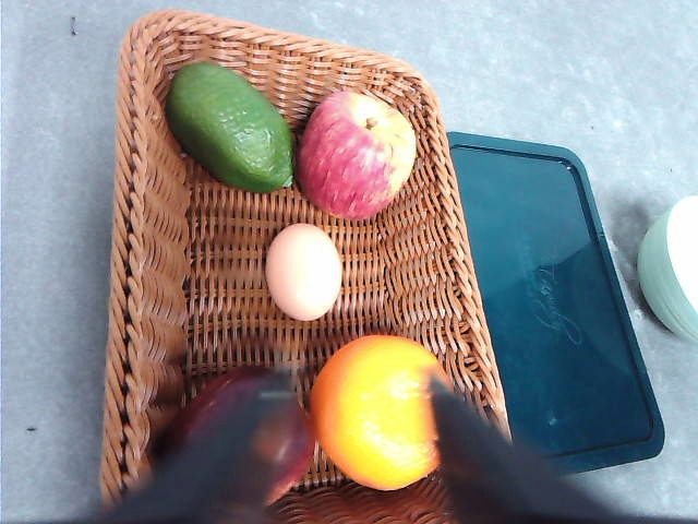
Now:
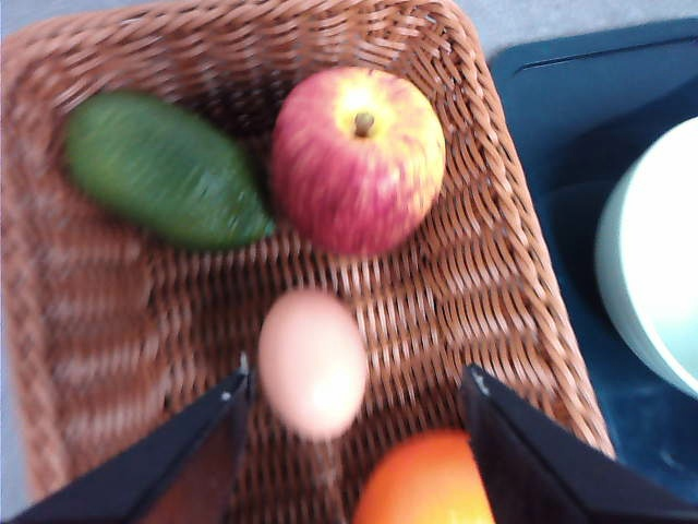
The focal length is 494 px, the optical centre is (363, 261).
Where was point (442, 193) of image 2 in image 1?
[402, 195]
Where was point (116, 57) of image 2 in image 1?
[213, 47]
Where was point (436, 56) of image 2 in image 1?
[412, 111]
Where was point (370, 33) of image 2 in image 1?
[373, 86]
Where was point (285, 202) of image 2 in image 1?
[309, 161]
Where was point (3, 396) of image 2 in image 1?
[44, 259]
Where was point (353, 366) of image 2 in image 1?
[335, 275]
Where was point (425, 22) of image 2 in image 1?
[408, 89]
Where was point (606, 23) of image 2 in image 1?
[510, 137]
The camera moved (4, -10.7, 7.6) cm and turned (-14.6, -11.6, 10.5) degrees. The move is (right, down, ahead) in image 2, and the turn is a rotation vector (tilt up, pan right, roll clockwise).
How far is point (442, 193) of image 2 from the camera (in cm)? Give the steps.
Same point in image 1: (402, 195)
Lens distortion: small
With the camera's turn undone = (402, 195) rotated by (14.6, 11.6, -10.5) degrees = (486, 38)
Parallax in y = 38 - 193 = -155 px
Pixels from centre = 38 - 261 = -223 px
Depth = (focal length × move down - pixels from centre × move ahead) / parallax = (494 × (-10.7) - (-223) × 7.6) / (-155) = (-5285.8 - (-1694.8)) / (-155) = -3591 / (-155) = 23.2 cm
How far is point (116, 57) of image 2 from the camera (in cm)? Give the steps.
Same point in image 1: (213, 47)
Lens distortion: small
With the camera's turn undone = (213, 47) rotated by (14.6, 11.6, -10.5) degrees = (252, -81)
Parallax in y = -81 - 57 = -138 px
Pixels from centre = -81 - 261 = -342 px
Depth = (focal length × move down - pixels from centre × move ahead) / parallax = (494 × (-10.7) - (-342) × 7.6) / (-138) = (-5285.8 - (-2599.2)) / (-138) = -2686.6 / (-138) = 19.5 cm
